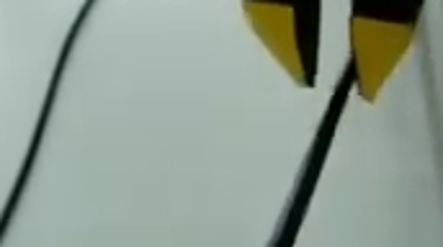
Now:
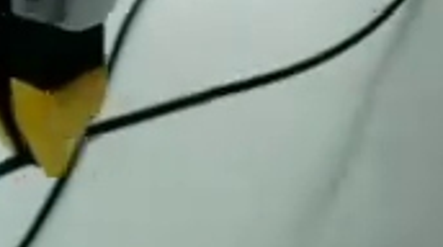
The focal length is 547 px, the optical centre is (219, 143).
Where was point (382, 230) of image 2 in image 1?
[338, 226]
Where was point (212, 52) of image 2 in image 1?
[160, 54]
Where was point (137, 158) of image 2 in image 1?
[92, 166]
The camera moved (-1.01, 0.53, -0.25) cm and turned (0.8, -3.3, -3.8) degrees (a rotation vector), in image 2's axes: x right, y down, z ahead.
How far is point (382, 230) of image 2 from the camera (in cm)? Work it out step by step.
In image 1: (338, 226)
Lens distortion: too large to triangulate
Depth by eye ≈ 24.4 cm
